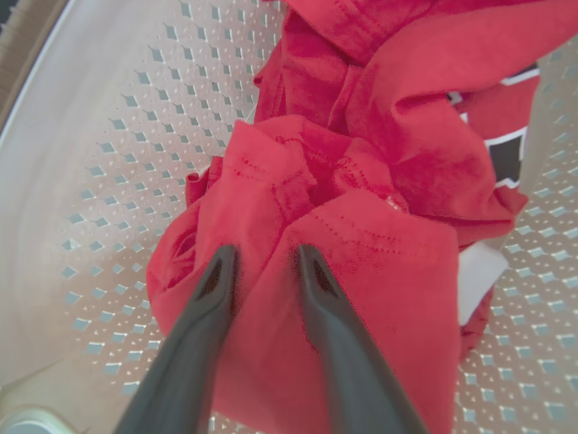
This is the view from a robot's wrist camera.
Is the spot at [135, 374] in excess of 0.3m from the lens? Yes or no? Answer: no
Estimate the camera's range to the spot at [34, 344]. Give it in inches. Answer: 5.1in
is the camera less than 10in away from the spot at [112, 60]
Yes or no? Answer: yes
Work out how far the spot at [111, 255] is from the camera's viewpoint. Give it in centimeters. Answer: 18.8cm
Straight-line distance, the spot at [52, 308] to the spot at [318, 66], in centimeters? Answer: 17.3cm
